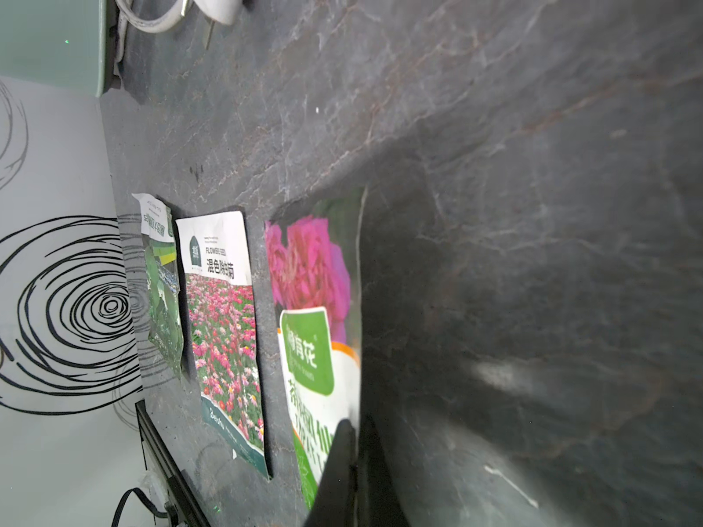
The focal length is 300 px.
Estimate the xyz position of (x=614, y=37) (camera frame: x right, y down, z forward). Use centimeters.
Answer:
(5.5, -4.4, 6.0)

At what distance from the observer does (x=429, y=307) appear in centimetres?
9.9

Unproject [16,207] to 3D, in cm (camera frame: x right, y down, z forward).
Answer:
(-49.5, -7.8, 44.3)

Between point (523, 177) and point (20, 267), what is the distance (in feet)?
2.169

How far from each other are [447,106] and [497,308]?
57mm

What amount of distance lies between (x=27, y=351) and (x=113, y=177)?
28.9cm

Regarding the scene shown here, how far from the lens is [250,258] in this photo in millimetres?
182

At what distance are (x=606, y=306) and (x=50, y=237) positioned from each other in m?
0.669

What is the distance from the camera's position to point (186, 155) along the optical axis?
23.3 cm

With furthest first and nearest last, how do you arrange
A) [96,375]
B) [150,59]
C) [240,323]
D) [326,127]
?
[96,375] > [150,59] > [240,323] > [326,127]

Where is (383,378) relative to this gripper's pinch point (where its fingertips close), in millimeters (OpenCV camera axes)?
(11, -7, 23)

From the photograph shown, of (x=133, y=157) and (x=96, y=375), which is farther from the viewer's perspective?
(x=96, y=375)

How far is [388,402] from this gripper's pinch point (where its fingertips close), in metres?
0.026

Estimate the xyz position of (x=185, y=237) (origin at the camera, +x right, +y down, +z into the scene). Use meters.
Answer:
(-0.140, -0.021, 0.251)

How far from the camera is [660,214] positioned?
0.059 meters

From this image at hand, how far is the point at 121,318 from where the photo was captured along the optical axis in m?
0.544

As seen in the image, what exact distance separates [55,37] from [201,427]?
365 millimetres

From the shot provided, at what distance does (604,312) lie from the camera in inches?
2.65

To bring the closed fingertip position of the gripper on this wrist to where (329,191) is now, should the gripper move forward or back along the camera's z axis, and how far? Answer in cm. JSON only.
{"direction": "forward", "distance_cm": 3.1}

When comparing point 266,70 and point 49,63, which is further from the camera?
point 49,63

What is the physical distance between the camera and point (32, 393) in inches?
18.67

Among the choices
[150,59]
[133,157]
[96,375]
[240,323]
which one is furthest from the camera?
[96,375]

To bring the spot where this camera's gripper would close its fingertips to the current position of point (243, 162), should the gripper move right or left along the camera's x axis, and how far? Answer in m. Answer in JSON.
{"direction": "left", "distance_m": 0.065}

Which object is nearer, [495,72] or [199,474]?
[495,72]

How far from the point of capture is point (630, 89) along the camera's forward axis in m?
0.060

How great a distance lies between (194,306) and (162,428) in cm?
31.0

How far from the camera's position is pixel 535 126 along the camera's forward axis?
7.2 centimetres
